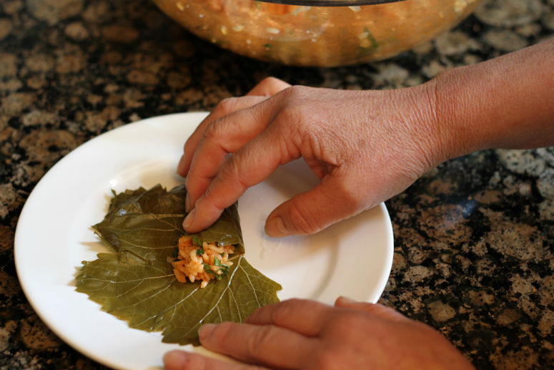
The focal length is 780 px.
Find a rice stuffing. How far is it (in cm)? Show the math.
Pixel: (201, 260)
Edges: (171, 261), (231, 260)
Size in pixels = sqrt((231 - 171)^2 + (261 - 260)^2) = 60 px
True size ≈ 3.7 cm
Distance = focal length * true size / size in pixels = 780 * 3.7 / 60 = 48.1 cm
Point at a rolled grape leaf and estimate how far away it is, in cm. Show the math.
Pixel: (154, 277)
Edges: (93, 227), (276, 301)
Size in pixels = sqrt((276 - 93)^2 + (301 - 227)^2) = 197 px
True size ≈ 11.9 cm
Distance = focal length * true size / size in pixels = 780 * 11.9 / 197 = 47.1 cm
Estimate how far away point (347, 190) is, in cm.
45.6
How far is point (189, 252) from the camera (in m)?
0.481
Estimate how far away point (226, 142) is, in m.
0.488
